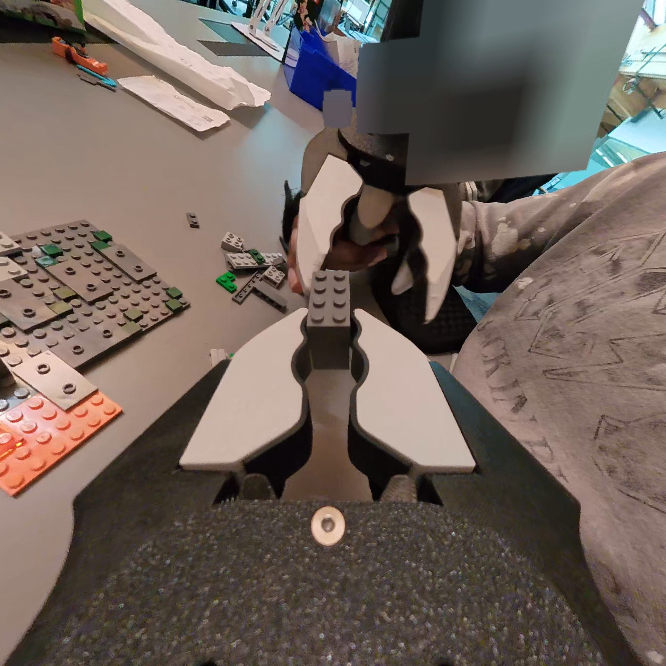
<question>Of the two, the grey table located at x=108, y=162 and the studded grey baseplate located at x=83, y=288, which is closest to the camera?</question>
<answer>the studded grey baseplate</answer>
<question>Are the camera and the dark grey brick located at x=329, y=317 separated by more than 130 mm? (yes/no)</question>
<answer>no</answer>
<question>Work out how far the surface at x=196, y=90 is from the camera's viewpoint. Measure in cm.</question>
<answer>around 40.8 cm</answer>
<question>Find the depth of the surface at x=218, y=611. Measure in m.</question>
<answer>around 0.040 m</answer>
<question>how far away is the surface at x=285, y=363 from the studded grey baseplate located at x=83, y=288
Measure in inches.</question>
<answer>around 6.5 in</answer>
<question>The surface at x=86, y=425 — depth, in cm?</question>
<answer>around 14.0 cm</answer>
